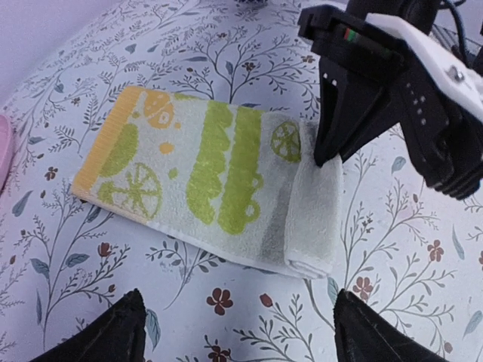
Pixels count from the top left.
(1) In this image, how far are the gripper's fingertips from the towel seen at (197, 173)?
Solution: 11.4 centimeters, roughly.
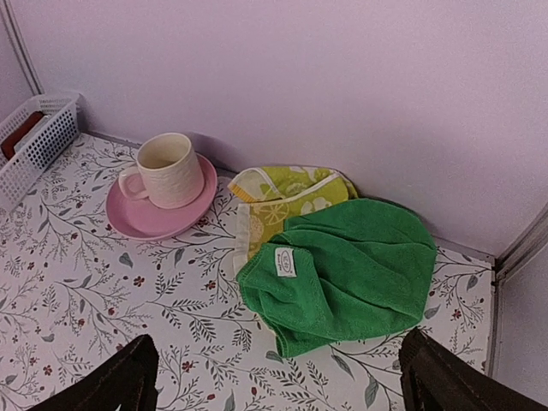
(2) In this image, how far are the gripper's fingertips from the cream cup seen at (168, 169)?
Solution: 35.3 centimeters, roughly.
